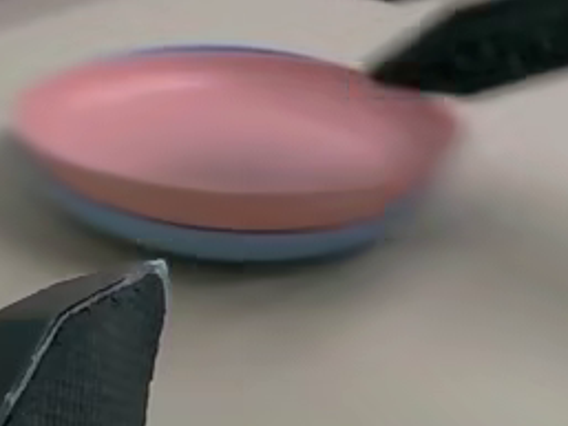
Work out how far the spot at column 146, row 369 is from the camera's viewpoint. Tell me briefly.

The estimated depth of the spot at column 146, row 369 from the camera is 99 millimeters.

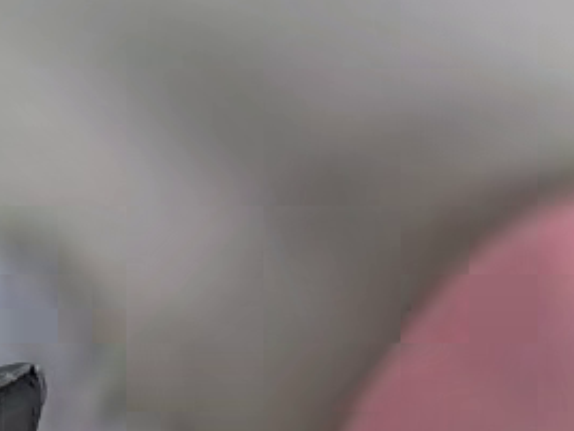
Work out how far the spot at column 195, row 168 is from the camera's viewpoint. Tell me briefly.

The estimated depth of the spot at column 195, row 168 from the camera is 182 millimeters.

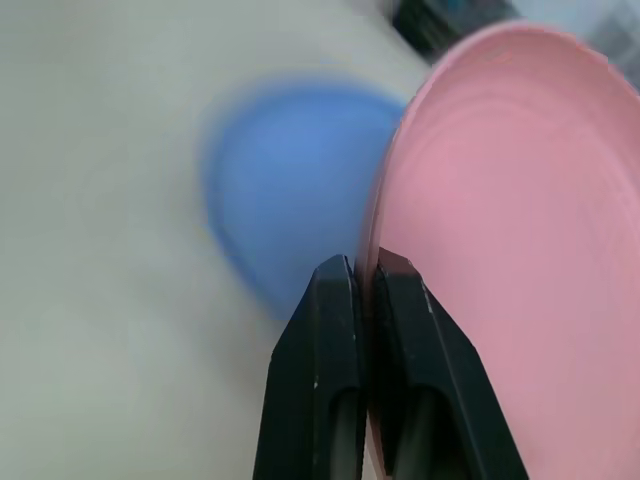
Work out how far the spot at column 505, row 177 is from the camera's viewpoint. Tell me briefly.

The estimated depth of the spot at column 505, row 177 from the camera is 152 millimeters.

